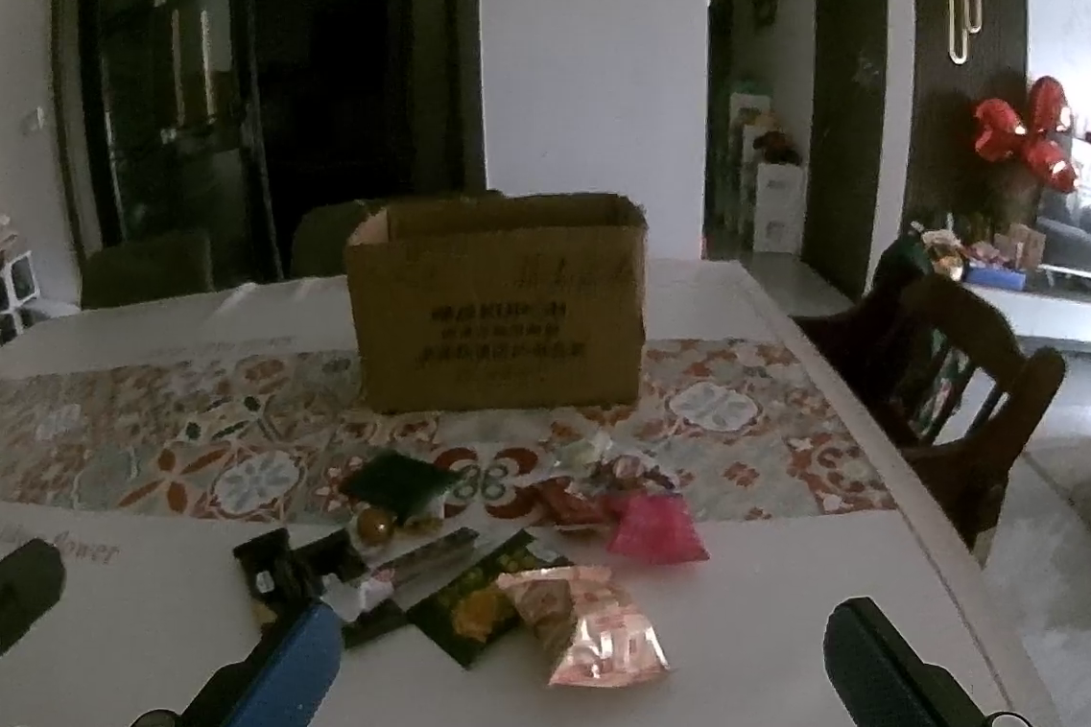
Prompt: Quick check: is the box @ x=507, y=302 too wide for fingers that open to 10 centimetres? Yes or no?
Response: Yes

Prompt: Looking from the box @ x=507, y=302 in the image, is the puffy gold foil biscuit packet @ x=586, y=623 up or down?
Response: Down

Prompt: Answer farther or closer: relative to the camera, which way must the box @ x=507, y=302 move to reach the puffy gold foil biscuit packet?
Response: Closer

